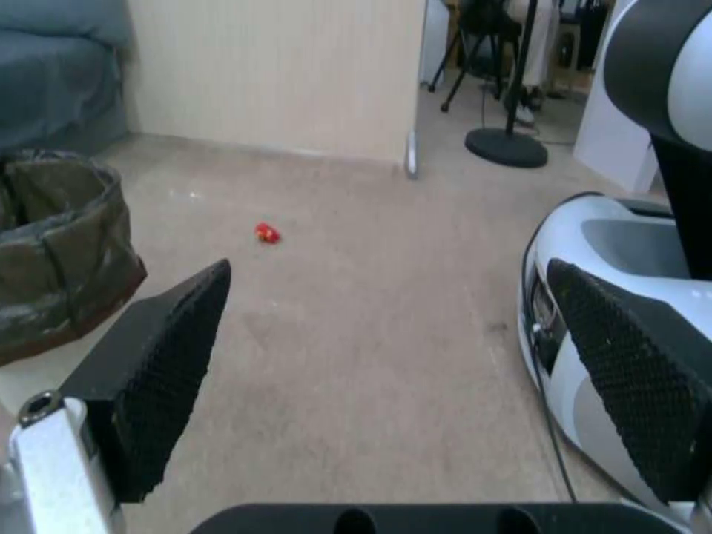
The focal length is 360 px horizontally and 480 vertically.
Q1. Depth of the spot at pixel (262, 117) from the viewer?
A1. 159 cm from the camera.

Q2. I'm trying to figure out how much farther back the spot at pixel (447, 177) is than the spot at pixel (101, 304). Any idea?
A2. That's about 94 cm.

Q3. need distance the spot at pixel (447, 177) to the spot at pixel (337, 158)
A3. 46 cm

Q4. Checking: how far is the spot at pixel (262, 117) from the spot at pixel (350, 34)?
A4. roughly 47 cm

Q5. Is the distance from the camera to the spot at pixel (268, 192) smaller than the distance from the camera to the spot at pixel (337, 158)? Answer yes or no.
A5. yes

